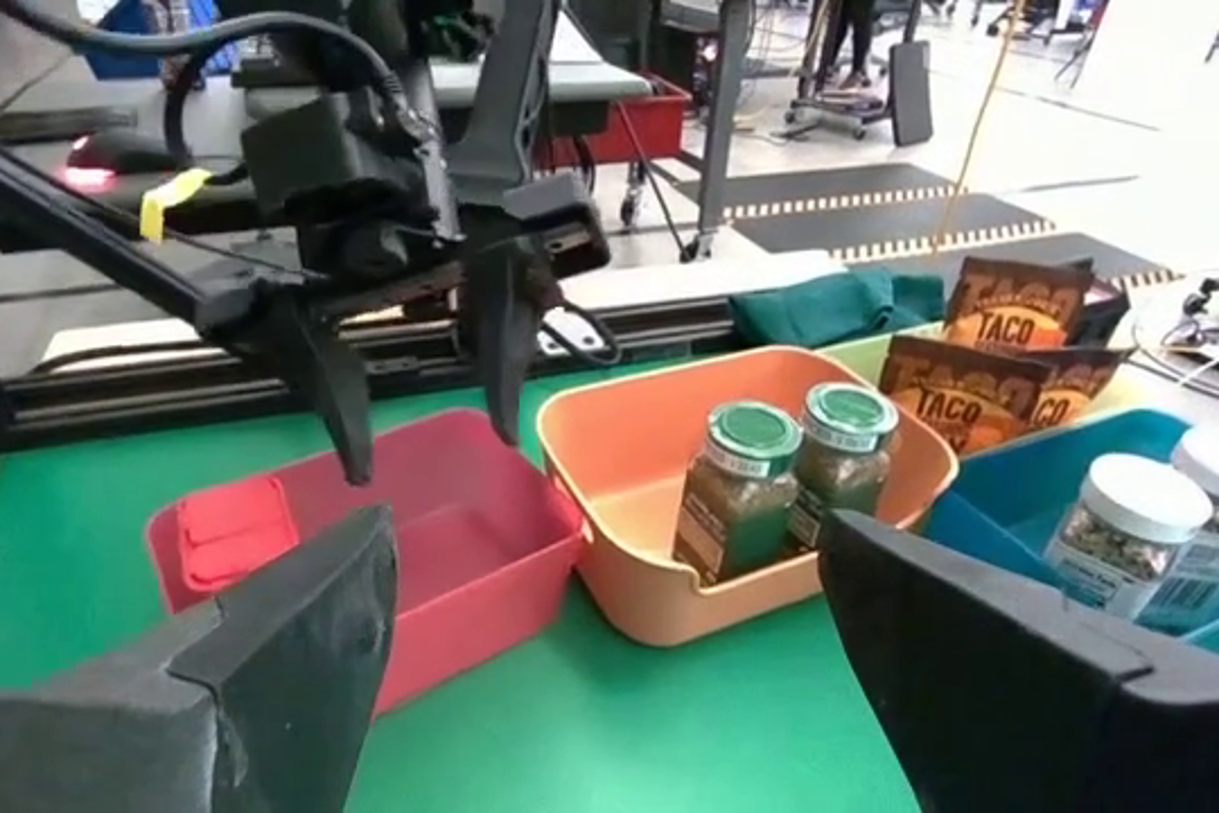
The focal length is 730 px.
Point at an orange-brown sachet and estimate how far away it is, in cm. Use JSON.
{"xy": [967, 387], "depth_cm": 40.5}
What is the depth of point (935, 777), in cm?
8.0
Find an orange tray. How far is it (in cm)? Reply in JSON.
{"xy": [619, 427], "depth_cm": 44.6}
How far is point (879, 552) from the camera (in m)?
0.09
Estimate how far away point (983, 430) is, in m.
0.42
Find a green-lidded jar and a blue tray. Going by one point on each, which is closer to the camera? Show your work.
Green-lidded jar: pixel (741, 488), depth ≈ 34.4 cm
Blue tray: pixel (1021, 486), depth ≈ 43.2 cm
Compare the depths: 34.4 < 43.2
Answer: green-lidded jar
